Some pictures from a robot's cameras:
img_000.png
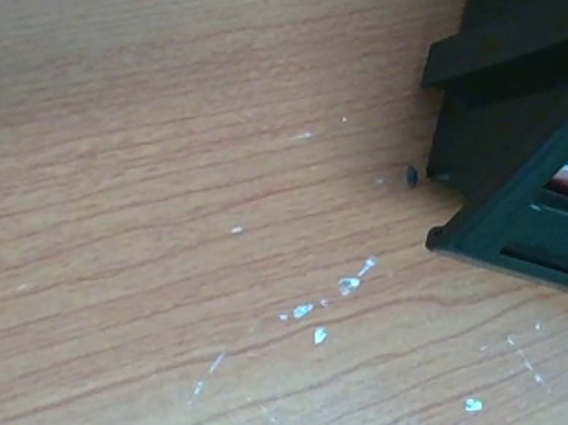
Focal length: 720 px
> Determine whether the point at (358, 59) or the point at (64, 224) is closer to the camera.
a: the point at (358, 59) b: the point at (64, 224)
b
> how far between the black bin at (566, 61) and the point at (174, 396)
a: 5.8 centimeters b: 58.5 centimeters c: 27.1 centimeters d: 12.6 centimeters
d
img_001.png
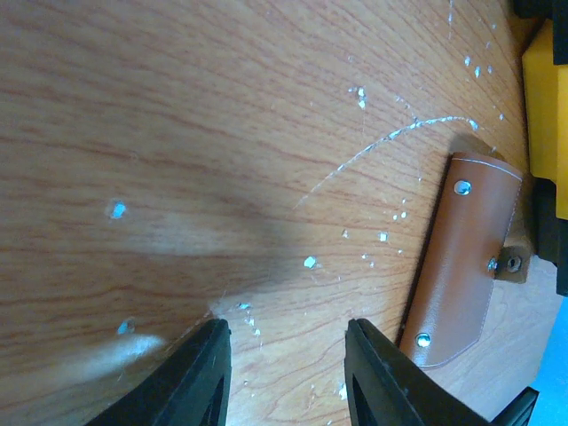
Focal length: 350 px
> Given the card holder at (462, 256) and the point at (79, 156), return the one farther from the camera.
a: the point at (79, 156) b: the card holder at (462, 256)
b
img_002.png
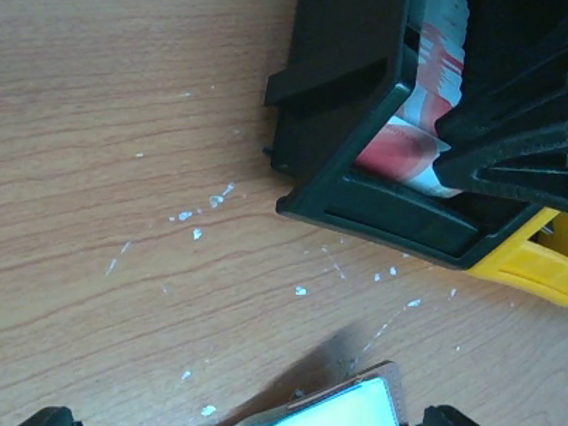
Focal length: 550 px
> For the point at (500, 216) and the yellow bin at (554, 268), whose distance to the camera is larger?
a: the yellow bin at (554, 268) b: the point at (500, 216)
a
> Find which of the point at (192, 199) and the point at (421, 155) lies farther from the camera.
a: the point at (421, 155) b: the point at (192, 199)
a
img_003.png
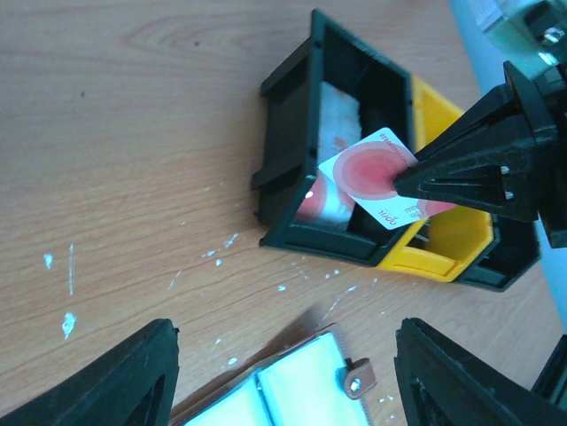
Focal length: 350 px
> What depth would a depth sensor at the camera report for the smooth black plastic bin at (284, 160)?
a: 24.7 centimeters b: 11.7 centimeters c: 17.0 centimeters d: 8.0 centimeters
a
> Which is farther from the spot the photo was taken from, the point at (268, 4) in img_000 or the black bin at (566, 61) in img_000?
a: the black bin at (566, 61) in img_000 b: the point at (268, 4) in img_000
b
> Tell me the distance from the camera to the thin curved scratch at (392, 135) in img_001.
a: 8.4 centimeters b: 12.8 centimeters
b
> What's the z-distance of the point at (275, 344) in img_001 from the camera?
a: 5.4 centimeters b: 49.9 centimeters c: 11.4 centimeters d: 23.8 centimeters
c
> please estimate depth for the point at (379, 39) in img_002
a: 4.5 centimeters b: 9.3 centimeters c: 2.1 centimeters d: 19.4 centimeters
d
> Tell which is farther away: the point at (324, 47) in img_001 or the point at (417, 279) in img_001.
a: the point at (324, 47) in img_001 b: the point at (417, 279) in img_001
b
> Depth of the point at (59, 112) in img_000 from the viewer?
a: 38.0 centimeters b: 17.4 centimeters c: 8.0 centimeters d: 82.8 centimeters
b
